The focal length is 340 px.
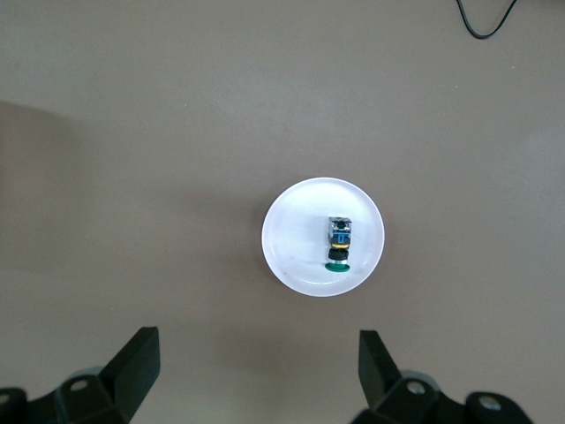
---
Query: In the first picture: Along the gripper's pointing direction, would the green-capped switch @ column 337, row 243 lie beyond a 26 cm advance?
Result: yes
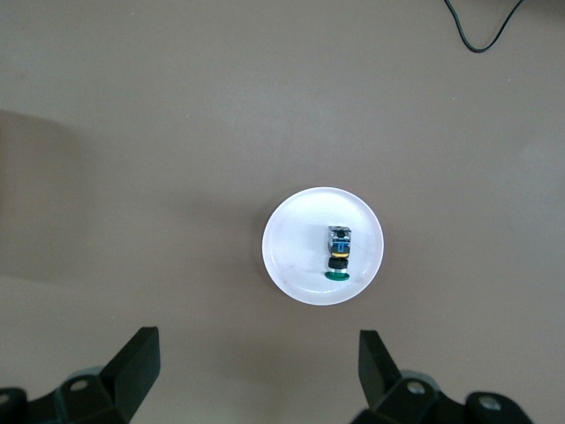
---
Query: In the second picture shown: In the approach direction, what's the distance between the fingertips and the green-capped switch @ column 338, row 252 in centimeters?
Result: Around 33.9 cm forward.
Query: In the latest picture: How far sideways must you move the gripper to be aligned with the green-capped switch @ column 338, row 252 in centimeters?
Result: That's 9.3 cm to the right.
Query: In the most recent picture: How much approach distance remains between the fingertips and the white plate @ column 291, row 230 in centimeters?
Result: I'd say 37.1 cm.
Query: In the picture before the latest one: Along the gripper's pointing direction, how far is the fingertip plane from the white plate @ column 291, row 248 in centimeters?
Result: 37.0 cm from the fingertips.
